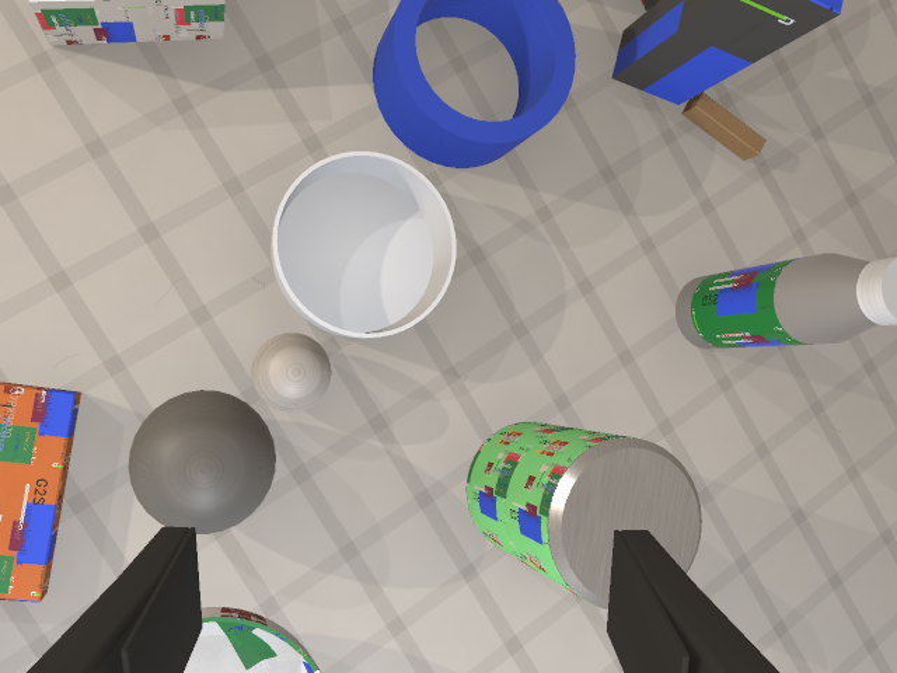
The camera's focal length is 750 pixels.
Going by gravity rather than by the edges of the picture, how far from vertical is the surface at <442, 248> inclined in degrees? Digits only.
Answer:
3
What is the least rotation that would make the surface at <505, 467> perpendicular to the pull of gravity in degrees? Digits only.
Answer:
90
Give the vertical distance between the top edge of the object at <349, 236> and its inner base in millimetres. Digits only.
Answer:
28
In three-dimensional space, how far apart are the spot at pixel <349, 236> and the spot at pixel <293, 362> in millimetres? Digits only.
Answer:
82
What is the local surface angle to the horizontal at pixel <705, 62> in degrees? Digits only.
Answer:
90
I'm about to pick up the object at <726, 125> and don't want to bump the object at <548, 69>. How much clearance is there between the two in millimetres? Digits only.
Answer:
96
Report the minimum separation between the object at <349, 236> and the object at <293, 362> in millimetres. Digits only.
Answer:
7
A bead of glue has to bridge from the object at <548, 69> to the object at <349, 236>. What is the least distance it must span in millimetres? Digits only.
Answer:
21
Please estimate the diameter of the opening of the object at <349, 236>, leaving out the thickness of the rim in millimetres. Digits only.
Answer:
89
